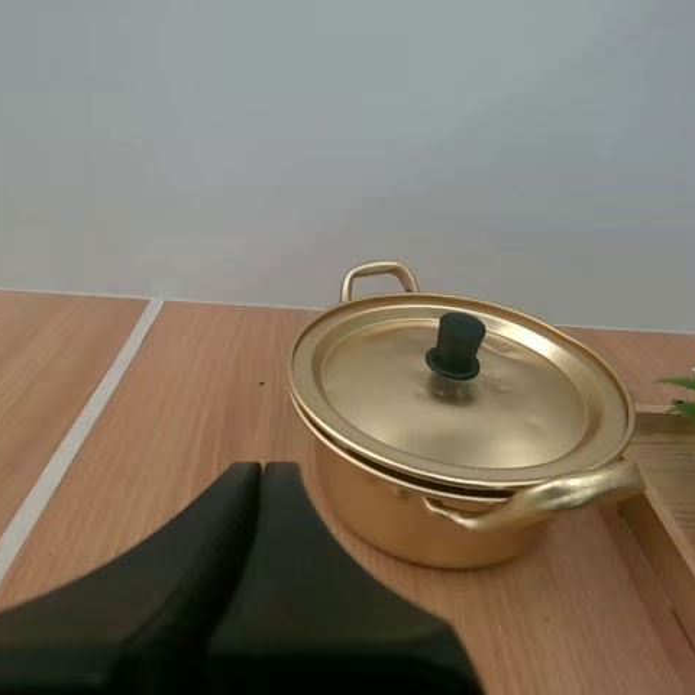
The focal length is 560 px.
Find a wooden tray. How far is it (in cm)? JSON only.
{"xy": [689, 524], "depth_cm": 29.2}
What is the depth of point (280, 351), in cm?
43.6
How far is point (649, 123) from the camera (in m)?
0.41
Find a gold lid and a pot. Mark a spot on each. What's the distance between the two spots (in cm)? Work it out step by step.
Gold lid: pixel (545, 411), depth ≈ 26.4 cm
Pot: pixel (465, 423), depth ≈ 25.1 cm
Gap across the image ≈ 4.1 cm
Depth gap = 26.4 - 25.1 = 1.3 cm
Straight-line distance = √(gap across the image² + depth gap²) = √(4.1² + 1.3²) = 4.3 cm
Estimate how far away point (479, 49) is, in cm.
38.6
